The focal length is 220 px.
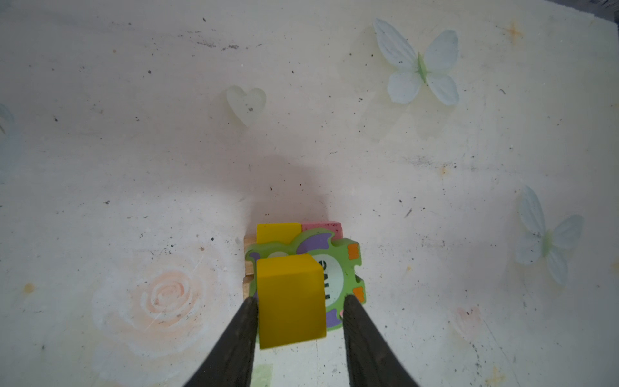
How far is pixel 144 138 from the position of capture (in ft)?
0.56

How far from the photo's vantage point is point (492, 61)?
25.4 centimetres

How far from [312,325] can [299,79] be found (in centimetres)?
18.3

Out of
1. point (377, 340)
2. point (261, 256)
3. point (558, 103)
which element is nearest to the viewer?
point (377, 340)

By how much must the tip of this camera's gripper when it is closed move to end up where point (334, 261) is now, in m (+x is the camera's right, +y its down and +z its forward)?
(0.020, -0.009, 0.037)

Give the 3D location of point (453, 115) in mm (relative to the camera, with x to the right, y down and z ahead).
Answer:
(165, -72, 236)

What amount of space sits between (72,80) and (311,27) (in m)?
0.20

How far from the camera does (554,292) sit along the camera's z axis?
0.25 meters

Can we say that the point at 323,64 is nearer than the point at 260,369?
No

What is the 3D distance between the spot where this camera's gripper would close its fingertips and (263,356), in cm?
12.0

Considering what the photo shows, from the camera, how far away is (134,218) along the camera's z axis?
6.49 inches

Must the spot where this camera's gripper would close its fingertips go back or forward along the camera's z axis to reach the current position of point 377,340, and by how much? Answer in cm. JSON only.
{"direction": "back", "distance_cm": 2.5}

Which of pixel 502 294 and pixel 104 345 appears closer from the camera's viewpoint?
pixel 104 345

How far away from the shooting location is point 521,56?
0.869 feet

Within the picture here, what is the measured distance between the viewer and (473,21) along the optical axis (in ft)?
0.83

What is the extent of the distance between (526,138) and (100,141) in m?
0.43

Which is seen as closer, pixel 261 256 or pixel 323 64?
pixel 261 256

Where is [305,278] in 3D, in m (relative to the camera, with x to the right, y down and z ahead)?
(0.002, 0.039, 0.098)

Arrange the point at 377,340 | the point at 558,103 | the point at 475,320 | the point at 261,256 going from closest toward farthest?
the point at 377,340 < the point at 261,256 < the point at 475,320 < the point at 558,103

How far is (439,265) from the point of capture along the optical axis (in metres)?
0.22

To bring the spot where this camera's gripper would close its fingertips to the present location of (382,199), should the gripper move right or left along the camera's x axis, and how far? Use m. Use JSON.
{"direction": "right", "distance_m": 0.079}

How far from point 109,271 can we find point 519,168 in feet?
1.35

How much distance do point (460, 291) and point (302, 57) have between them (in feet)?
0.88

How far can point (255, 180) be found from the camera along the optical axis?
186 mm

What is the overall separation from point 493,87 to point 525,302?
22.9 cm

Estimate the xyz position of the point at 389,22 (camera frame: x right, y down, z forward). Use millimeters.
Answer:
(92, -159, 227)

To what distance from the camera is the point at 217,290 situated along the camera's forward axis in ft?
0.57
